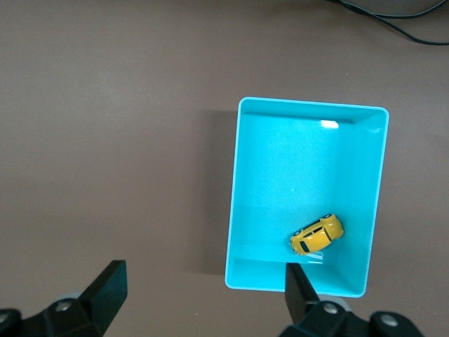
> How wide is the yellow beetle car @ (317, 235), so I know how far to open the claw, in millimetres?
Maybe 50mm.
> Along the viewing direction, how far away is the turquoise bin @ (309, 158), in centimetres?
53.9cm from the camera.
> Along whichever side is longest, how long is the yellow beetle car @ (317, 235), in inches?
It measures roughly 4.1in.
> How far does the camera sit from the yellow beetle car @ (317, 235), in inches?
Close to 20.2in.
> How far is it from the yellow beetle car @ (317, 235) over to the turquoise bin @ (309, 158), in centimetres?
Best guess: 15.0cm.
